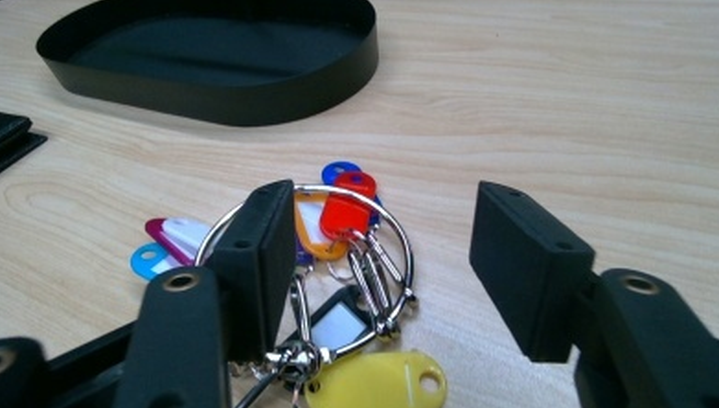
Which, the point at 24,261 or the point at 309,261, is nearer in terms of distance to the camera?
the point at 309,261

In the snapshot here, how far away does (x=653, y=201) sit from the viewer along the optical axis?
183 mm

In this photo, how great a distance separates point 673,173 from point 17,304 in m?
0.312

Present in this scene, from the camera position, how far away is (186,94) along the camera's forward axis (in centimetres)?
25.1

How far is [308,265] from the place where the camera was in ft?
0.564

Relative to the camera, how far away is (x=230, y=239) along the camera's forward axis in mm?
74

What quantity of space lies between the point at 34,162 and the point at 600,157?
1.105 feet

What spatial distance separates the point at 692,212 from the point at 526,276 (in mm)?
150

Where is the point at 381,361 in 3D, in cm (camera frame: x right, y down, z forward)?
(0.8, 5.4, 13.9)

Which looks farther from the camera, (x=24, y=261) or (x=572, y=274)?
(x=24, y=261)

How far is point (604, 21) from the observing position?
30.4 centimetres

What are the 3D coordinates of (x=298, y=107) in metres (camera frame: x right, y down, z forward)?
(-0.038, -0.060, 0.247)

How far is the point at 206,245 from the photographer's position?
165 millimetres

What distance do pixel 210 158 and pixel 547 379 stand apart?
202mm

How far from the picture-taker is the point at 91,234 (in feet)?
0.666

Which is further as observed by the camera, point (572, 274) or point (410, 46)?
point (410, 46)

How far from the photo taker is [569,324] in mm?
75

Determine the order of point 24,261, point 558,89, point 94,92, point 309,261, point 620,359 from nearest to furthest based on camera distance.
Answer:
point 620,359 < point 309,261 < point 24,261 < point 558,89 < point 94,92

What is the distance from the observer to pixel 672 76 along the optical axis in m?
0.247

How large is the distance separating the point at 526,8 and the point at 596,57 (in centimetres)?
9.2

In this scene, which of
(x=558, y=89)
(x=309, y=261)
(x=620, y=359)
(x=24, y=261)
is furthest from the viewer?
(x=558, y=89)

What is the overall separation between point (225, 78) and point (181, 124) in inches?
2.25

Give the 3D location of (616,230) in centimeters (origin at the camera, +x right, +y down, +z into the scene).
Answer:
(11.1, 1.2, 17.4)
